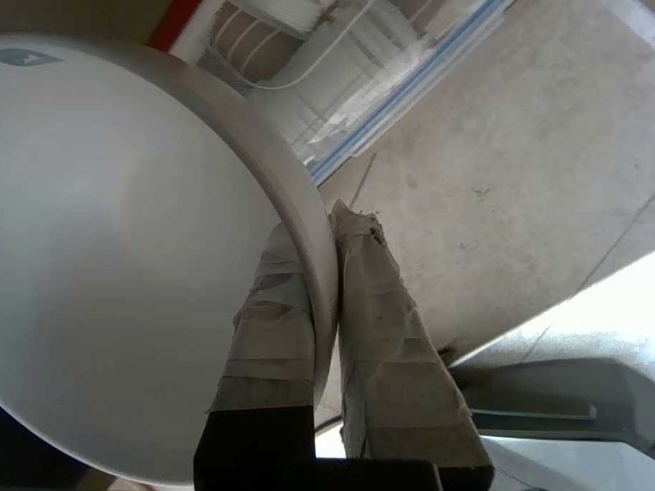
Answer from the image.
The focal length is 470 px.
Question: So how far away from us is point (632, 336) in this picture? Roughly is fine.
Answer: 69 centimeters

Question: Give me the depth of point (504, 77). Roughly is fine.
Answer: 61 centimeters

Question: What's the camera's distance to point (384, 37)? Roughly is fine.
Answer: 35 centimeters

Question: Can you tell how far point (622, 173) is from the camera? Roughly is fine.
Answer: 62 centimeters

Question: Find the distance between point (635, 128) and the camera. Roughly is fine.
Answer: 60 centimeters

